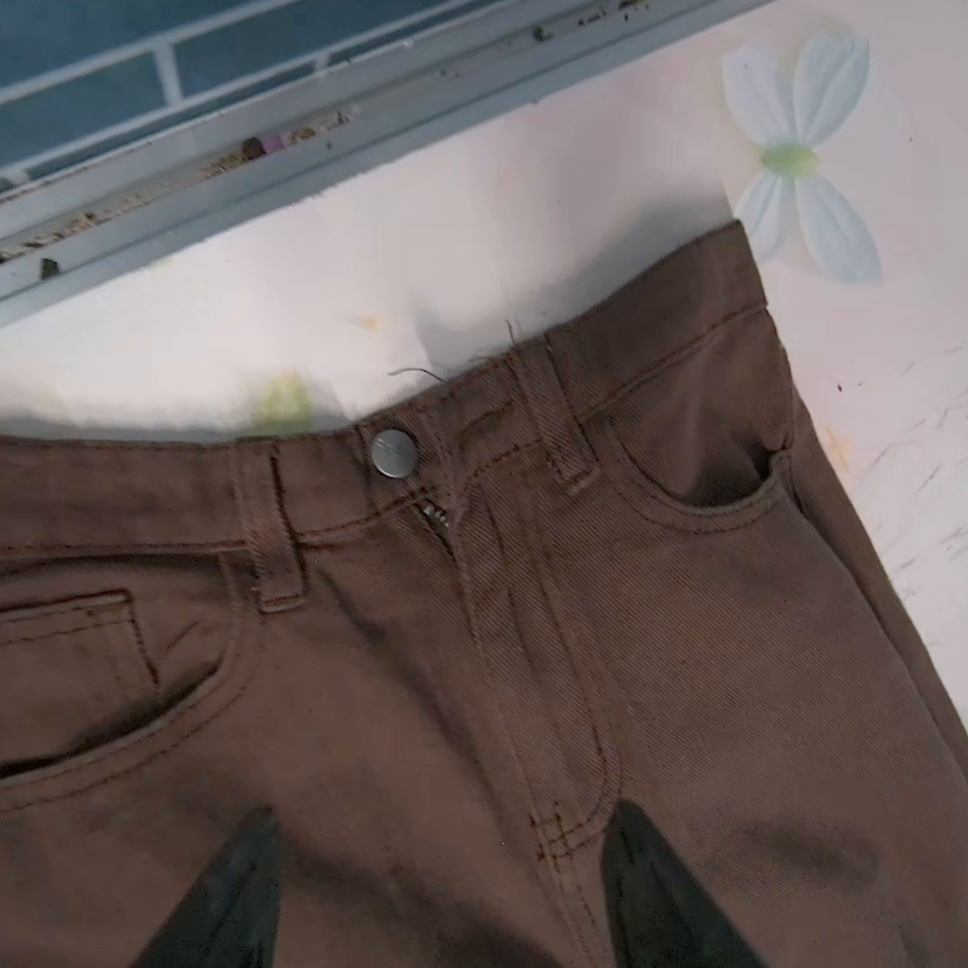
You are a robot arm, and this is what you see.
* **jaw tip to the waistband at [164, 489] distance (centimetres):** 14.4
